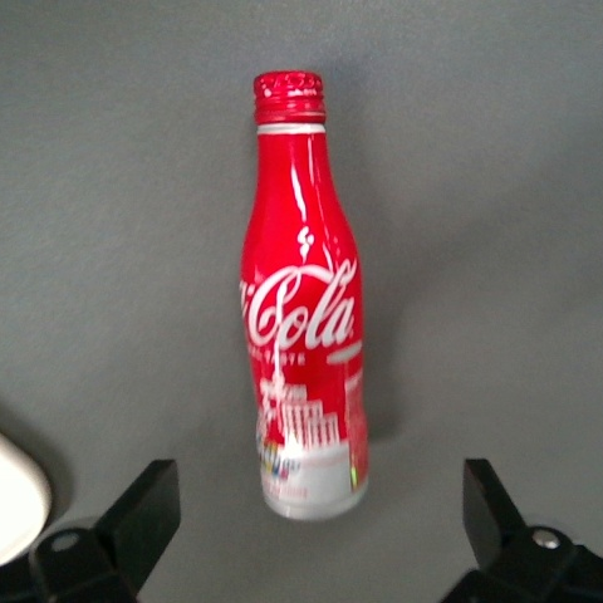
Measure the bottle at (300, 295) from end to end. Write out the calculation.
Physical size ~ 18.5 cm
Opposite edges: (291, 72), (311, 519)
Size in pixels = sqrt((311 - 291)**2 + (519 - 72)**2) = 447 px
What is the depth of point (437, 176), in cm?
22.7
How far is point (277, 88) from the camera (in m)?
0.177
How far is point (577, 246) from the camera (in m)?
0.242
